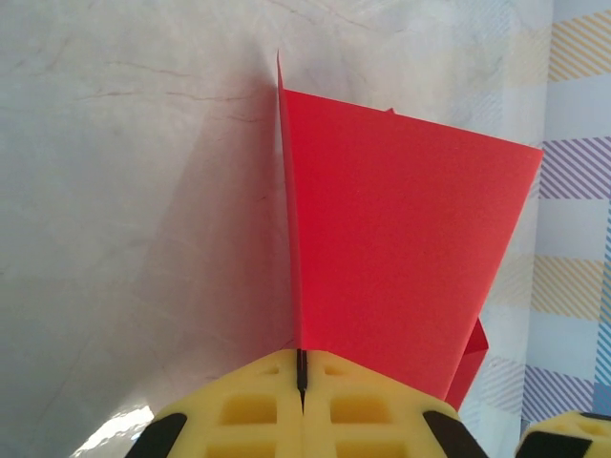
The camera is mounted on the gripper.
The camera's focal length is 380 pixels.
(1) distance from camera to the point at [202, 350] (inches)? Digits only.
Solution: 4.2
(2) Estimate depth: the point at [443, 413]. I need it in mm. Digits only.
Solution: 61
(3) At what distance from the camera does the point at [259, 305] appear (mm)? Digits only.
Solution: 121
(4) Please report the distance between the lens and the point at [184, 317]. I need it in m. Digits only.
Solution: 0.100
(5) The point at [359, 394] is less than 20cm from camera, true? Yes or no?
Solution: Yes.
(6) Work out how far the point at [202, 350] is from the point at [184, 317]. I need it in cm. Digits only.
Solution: 1.2
